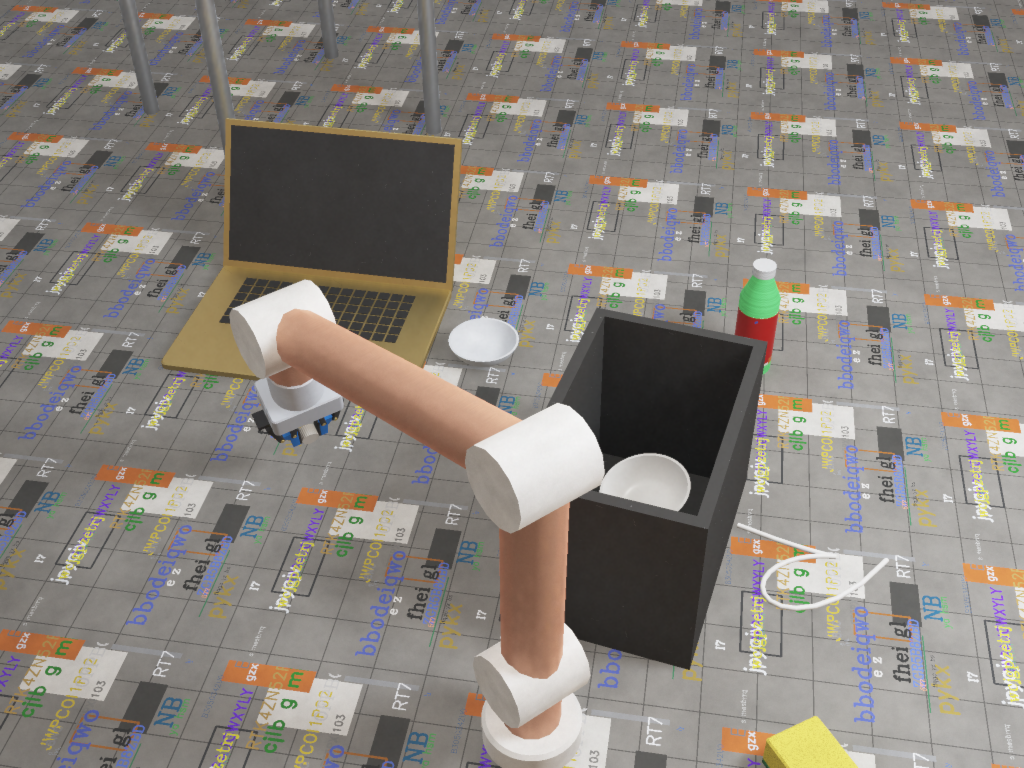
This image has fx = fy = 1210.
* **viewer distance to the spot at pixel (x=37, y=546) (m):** 1.44
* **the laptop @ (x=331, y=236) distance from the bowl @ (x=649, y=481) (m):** 0.68
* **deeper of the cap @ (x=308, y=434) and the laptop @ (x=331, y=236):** laptop
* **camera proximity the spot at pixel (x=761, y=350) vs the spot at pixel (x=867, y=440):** spot at pixel (x=761, y=350)
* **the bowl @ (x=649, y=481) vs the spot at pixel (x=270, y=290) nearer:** bowl @ (x=649, y=481)
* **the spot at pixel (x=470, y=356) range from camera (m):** 1.69
